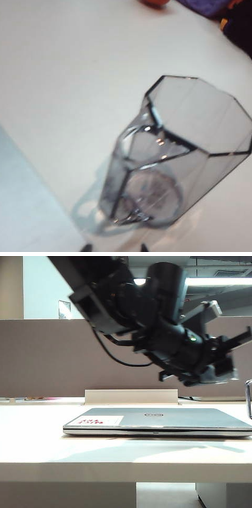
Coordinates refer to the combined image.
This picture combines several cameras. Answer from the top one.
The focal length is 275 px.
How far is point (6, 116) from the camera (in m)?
0.265
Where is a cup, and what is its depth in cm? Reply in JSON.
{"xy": [187, 150], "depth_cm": 15.9}
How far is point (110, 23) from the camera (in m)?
0.469
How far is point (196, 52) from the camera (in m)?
0.499
